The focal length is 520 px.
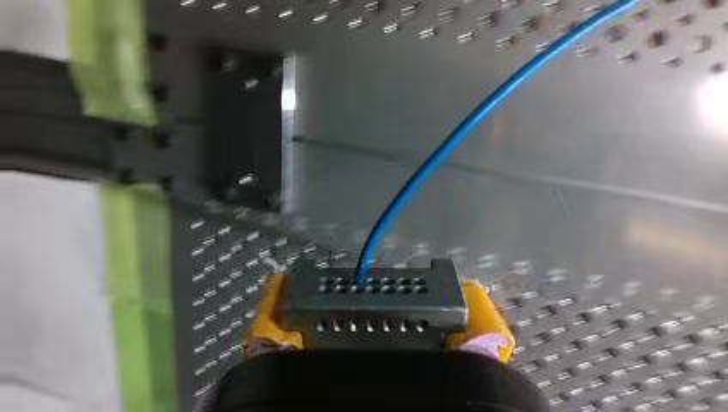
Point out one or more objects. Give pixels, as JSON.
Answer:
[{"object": "connector", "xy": [375, 292]}]

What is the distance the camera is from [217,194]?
1.085 ft

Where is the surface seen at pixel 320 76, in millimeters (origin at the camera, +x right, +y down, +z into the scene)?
(-26, -83, 297)

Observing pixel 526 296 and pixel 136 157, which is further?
pixel 136 157

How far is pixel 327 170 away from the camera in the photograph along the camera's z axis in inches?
12.42

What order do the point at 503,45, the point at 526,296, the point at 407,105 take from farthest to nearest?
the point at 526,296 > the point at 407,105 > the point at 503,45

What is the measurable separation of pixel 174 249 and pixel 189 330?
0.212 ft

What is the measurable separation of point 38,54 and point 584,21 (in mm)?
320

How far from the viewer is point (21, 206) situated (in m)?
0.378

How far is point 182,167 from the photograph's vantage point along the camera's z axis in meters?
0.336

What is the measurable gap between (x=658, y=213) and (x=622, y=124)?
0.054 m

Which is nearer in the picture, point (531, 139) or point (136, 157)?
point (531, 139)

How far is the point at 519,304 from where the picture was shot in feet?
1.039

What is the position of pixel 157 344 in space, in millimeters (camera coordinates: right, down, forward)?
(-158, 94, 393)

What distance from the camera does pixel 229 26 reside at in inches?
11.75

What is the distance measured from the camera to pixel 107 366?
1.353 ft

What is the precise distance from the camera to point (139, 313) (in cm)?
38.6

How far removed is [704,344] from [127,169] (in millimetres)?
372
